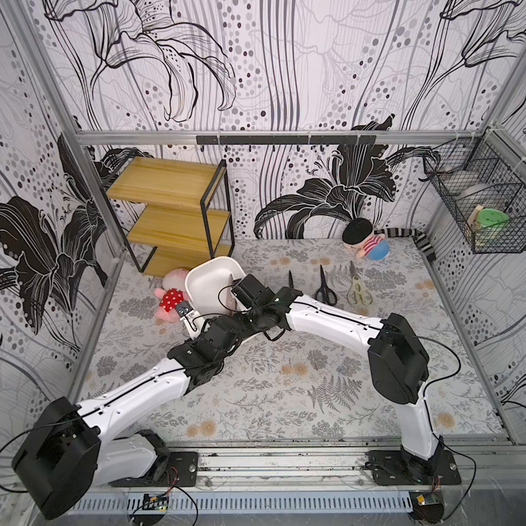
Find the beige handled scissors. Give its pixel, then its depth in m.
(356, 294), 1.067 m
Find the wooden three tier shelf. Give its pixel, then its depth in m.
(168, 215), 1.068 m
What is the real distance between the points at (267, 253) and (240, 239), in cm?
13.6
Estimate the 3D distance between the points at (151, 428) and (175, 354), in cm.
34.9
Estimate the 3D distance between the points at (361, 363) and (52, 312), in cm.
86.9
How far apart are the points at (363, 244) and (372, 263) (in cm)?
7.8
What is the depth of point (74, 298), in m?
0.979
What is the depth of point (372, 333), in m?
0.527
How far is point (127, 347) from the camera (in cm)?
96.2
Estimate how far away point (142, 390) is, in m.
0.506
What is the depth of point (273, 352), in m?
0.949
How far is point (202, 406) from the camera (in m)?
0.852
